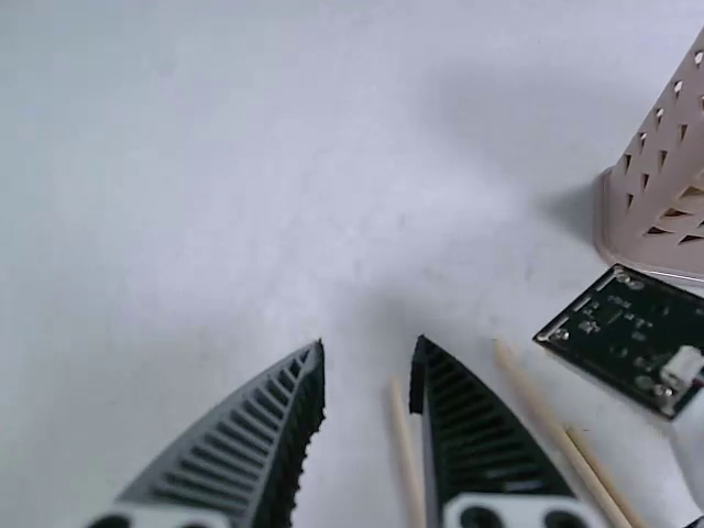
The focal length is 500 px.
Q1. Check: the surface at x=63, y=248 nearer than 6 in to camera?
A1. No

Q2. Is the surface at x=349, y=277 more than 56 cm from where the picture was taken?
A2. No

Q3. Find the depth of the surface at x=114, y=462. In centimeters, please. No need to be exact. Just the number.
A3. 22

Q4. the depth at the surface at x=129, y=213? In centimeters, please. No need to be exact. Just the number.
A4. 28

